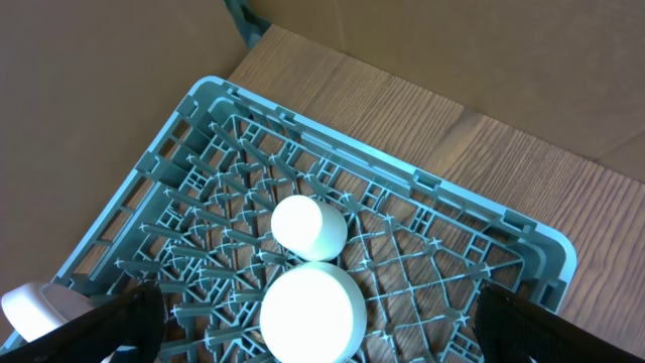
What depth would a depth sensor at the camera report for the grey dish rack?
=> About 0.391 m
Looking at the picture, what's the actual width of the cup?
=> About 0.062 m
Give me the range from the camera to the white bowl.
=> About 0.337 m
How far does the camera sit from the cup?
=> About 0.342 m
